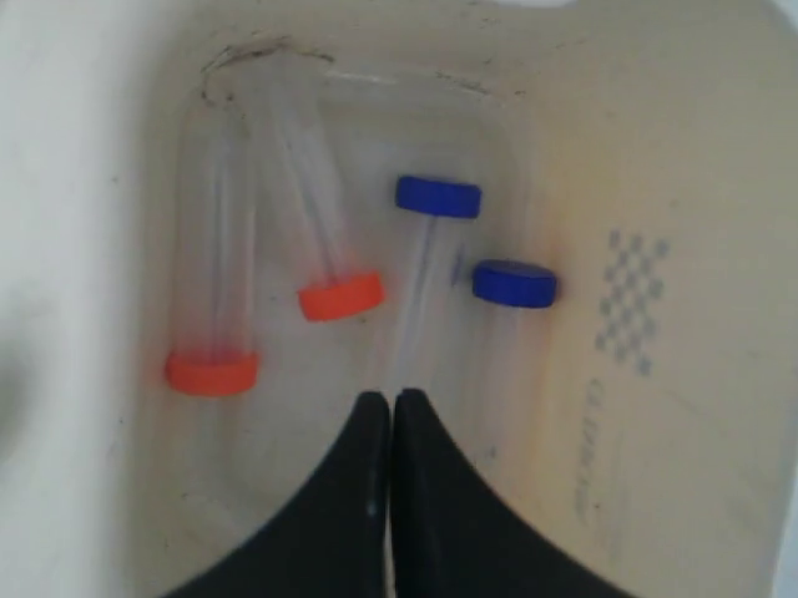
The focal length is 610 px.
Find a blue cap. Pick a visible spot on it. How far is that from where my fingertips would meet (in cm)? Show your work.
Where the fingertips would meet: pixel (394, 436), depth ≈ 12.0 cm
Blue cap: pixel (428, 196), depth ≈ 25.0 cm
Forward = object depth - fingertip depth = 25.0 - 12.0 = 13.0 cm
Right of the fingertips ≈ 1.3 cm
Down from the fingertips ≈ -6.3 cm
Distance = sqrt(forward^2 + right^2 + down^2) = sqrt(13.0^2 + 1.3^2 + (-6.3)^2) = 14.5 cm
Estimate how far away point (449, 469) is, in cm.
8.7
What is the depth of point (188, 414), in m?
0.27
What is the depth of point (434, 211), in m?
0.25
